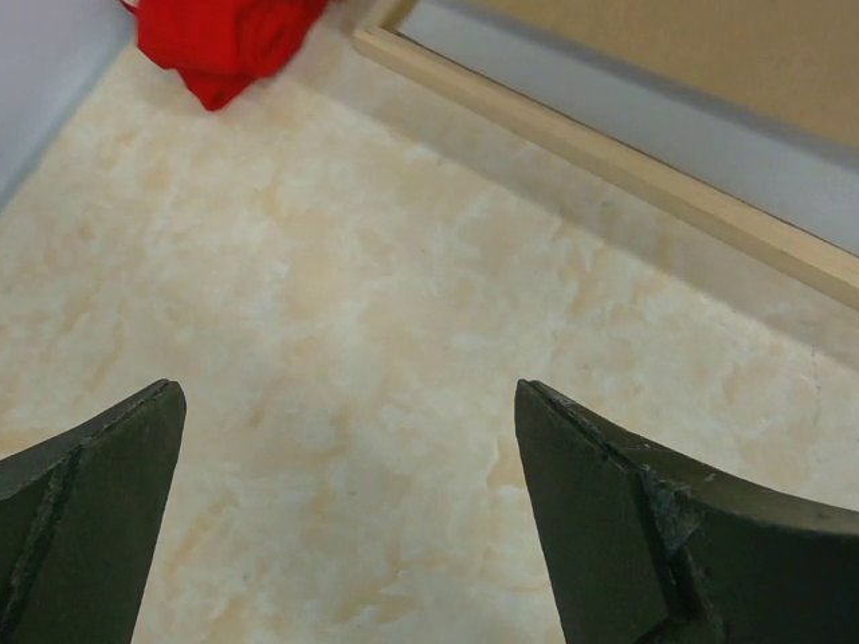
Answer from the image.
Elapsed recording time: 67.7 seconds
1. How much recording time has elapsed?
The elapsed recording time is 67.7 seconds.
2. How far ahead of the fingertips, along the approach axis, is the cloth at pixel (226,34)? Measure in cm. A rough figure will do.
33
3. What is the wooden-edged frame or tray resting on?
It is resting on a beige, marble-patterned surface.
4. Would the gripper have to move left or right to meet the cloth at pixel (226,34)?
left
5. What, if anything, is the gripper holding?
Nothing
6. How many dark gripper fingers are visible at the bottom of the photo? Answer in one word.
Two
